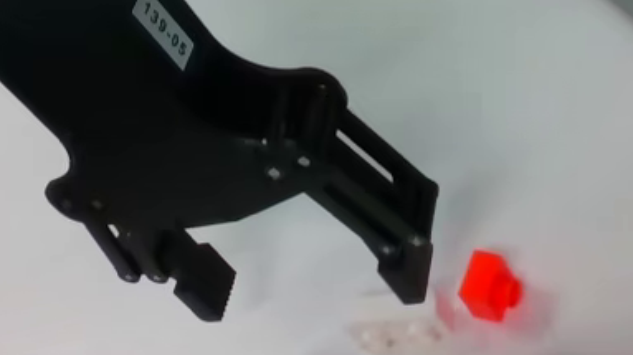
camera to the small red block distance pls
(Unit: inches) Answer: 11.8
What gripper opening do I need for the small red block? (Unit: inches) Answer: 0.7
